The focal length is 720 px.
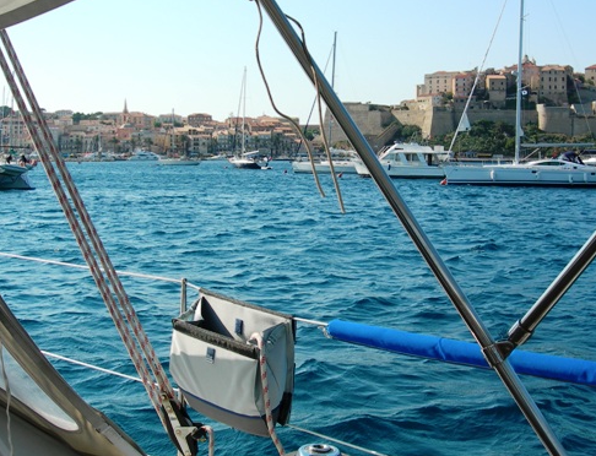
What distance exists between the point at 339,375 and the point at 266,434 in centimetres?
361

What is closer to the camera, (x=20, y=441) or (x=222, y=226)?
(x=20, y=441)

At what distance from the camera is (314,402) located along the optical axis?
5053 millimetres

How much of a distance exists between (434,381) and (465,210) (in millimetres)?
20014

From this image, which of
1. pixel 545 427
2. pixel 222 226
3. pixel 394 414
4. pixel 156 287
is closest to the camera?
pixel 545 427

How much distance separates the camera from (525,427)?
15.4ft

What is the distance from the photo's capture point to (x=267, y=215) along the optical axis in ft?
77.5

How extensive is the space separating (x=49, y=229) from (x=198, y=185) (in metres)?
25.2

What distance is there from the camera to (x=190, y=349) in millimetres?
2117

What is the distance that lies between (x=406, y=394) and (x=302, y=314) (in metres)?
3.03

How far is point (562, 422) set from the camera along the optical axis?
4.84 m

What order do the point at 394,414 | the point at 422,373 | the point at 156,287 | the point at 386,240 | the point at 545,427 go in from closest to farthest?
the point at 545,427
the point at 394,414
the point at 422,373
the point at 156,287
the point at 386,240

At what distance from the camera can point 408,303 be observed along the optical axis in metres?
9.11

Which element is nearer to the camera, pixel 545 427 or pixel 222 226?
pixel 545 427

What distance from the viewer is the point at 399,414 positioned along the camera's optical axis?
191 inches

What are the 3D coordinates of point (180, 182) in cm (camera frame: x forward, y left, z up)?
(4783, 770, 303)

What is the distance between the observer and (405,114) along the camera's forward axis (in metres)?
77.5

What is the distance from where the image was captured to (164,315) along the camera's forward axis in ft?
24.2

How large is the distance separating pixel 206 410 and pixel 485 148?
232 feet

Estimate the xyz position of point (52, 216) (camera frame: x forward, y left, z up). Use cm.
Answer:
(2128, 715, 34)

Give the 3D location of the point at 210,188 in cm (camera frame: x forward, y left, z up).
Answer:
(4057, 489, 223)

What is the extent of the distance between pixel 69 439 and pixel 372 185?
40.4 metres

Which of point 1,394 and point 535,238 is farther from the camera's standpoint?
point 535,238
